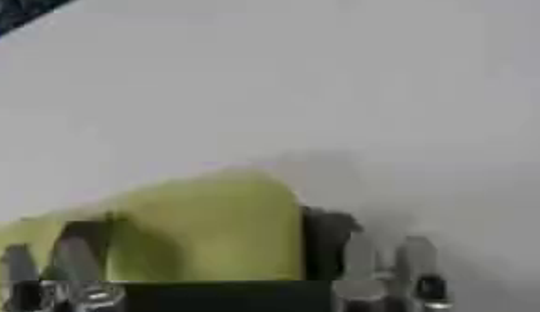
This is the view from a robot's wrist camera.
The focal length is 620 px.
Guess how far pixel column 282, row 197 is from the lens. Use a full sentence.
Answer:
Pixel column 282, row 197 has a depth from the camera of 25.4 cm.
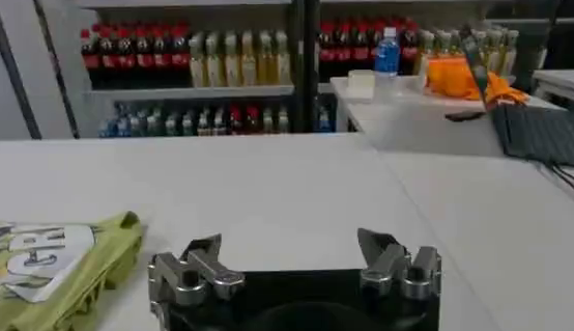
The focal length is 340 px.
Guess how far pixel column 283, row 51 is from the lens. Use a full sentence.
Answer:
Pixel column 283, row 51 has a depth from the camera of 142.5 cm.
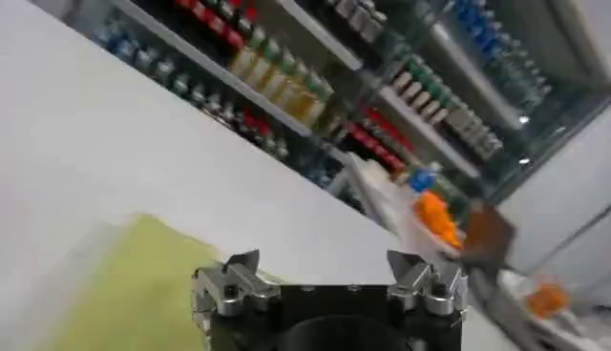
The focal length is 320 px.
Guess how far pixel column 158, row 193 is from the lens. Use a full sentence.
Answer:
Pixel column 158, row 193 has a depth from the camera of 34.2 cm.
